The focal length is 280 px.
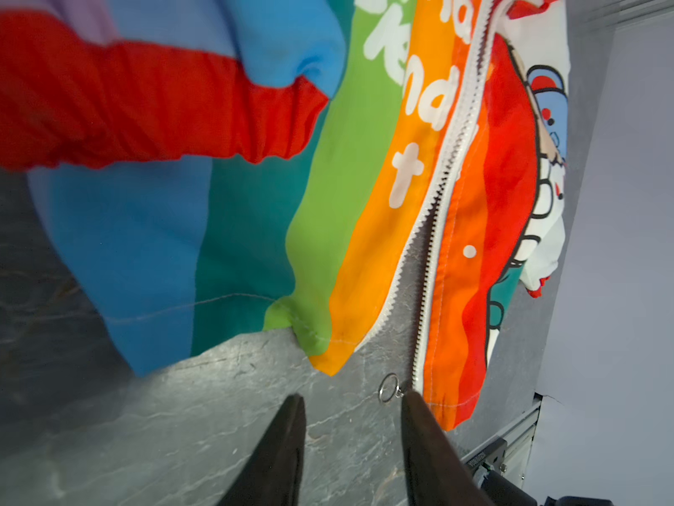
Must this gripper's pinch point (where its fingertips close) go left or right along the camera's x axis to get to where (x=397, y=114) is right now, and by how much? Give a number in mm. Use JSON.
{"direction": "right", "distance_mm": 25}

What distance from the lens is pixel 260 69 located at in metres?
0.070

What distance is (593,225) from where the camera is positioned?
511 mm

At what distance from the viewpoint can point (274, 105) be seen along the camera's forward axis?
0.076 m

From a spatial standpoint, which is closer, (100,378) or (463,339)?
(100,378)

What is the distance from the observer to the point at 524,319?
401mm

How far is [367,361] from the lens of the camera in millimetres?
187

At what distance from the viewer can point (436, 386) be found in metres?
0.214

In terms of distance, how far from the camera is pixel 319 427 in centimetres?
16.8

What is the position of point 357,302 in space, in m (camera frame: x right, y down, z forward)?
(0.011, 0.024, 0.148)

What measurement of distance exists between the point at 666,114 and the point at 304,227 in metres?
0.722

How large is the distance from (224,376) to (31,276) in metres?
0.071

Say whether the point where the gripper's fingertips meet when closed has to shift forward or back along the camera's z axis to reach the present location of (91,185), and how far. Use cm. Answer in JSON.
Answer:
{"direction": "back", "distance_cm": 1.9}

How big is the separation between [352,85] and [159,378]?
0.128 meters

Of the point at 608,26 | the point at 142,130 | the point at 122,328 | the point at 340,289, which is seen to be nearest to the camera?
the point at 142,130

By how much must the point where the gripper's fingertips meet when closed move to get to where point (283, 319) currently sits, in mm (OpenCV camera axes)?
(-28, -21, 39)

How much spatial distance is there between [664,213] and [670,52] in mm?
277

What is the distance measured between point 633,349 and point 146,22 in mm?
707

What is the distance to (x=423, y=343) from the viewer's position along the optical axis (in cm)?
21.0

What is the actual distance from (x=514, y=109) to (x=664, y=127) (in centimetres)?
56.1

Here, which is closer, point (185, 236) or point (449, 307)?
point (185, 236)

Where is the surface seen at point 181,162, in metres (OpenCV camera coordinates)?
(-0.044, -0.024, 0.082)

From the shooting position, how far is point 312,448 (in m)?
0.167

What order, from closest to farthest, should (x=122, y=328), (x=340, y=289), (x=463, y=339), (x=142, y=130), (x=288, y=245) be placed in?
(x=142, y=130) < (x=122, y=328) < (x=288, y=245) < (x=340, y=289) < (x=463, y=339)

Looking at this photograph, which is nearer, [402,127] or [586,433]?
[402,127]

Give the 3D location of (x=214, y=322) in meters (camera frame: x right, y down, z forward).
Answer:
(-0.045, 0.024, 0.107)

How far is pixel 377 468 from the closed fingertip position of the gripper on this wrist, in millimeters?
159
